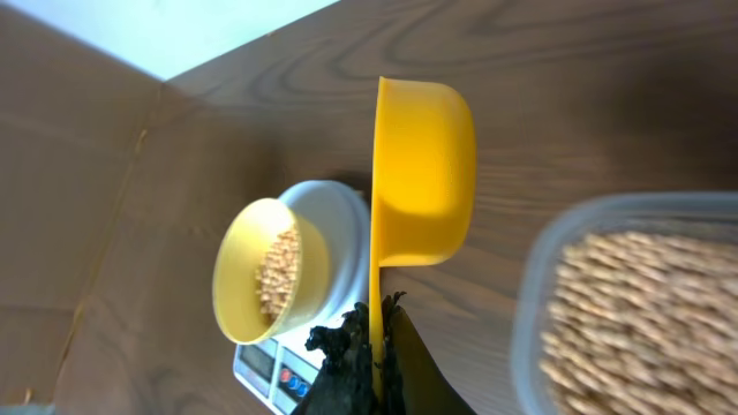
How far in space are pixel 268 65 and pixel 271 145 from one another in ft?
0.531

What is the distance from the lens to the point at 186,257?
59.0cm

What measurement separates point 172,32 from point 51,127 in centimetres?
38.0

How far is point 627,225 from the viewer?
0.161 metres

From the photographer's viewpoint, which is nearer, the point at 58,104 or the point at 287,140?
the point at 287,140

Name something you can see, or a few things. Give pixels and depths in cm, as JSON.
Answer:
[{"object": "scoop", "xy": [421, 173], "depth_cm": 10.3}, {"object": "container", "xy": [634, 300], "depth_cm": 15.7}]

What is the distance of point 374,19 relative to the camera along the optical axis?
1.434 ft

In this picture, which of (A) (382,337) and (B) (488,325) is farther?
(B) (488,325)

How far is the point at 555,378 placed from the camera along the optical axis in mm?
162

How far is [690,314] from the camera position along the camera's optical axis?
0.150 meters

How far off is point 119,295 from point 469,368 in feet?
2.467

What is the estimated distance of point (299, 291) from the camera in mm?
270

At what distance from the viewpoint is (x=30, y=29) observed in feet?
2.610

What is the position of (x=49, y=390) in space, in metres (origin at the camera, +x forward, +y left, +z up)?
(0.860, 0.733, -0.429)

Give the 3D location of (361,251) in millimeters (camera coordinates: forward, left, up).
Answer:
(313, 3, -39)

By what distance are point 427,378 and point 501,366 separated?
206 millimetres

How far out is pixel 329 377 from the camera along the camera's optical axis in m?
0.068

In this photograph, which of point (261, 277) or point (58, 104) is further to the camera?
point (58, 104)
